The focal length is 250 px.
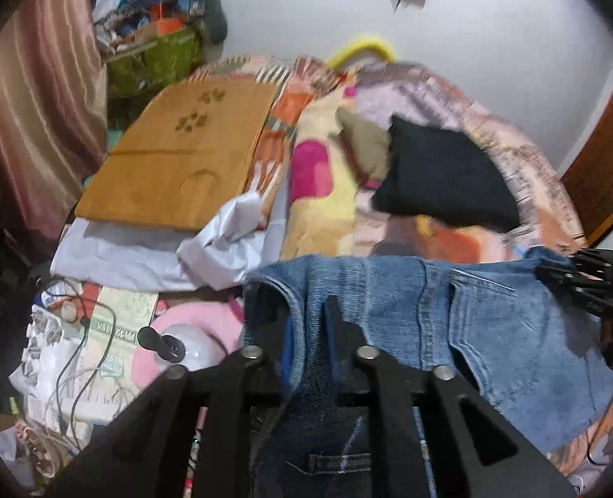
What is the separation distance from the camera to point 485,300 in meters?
0.16

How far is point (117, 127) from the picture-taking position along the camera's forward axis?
1077mm

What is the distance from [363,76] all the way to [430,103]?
8.69 inches

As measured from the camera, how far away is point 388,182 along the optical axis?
1.019ft

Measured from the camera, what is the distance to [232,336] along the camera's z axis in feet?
0.99

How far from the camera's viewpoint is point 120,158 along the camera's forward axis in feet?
1.24

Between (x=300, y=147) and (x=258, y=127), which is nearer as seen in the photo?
(x=300, y=147)

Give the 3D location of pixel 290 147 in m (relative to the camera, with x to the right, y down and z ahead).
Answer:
(-0.037, -0.230, 0.531)

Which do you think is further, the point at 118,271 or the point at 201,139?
the point at 201,139

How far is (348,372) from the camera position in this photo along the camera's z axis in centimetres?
6.9

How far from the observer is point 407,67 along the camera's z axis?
584 mm

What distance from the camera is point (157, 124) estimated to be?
441 millimetres

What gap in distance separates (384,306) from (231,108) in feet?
1.78

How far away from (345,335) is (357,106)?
0.57 meters

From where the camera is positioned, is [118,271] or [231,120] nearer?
[118,271]

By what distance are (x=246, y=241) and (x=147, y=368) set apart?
237 mm

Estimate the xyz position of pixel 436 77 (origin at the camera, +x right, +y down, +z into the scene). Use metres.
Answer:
(0.418, -0.548, 0.583)
